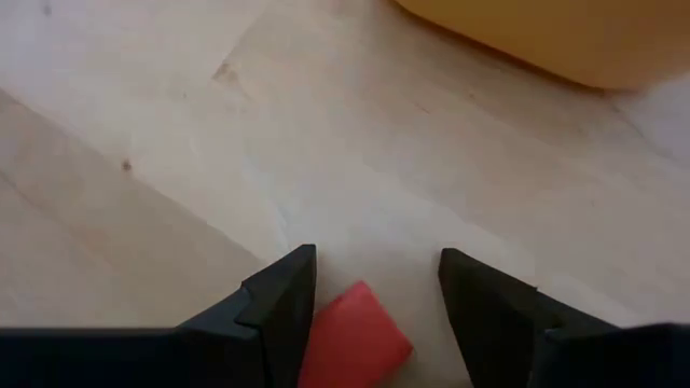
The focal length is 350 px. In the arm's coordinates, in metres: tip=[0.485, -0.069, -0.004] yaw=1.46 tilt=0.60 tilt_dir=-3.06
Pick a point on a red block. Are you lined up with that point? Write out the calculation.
Red block: pixel (358, 346)
Spot straight below the gripper: (380, 255)
Error right in the picture ≈ -0.006 m
Error up in the picture ≈ -0.026 m
Picture right, in the arm's axes = (cos(yaw), sin(yaw)) = (cos(1.46), sin(1.46)) = (0.111, 0.994)
Picture up, in the arm's axes = (-sin(yaw), cos(yaw)) = (-0.994, 0.111)
Move = error right × picture right + error up × picture up = -0.006 × (0.111, 0.994) + (-0.026) × (-0.994, 0.111) = (0.025, -0.009) m
Goal = tip + move = (0.485, -0.069) + (0.025, -0.009) = (0.510, -0.078) m
Length of the move = √(0.025² + (-0.009)²) = 0.027 m
Lined up (within 0.02 m)? 0.027 ≥ 0.02, so no
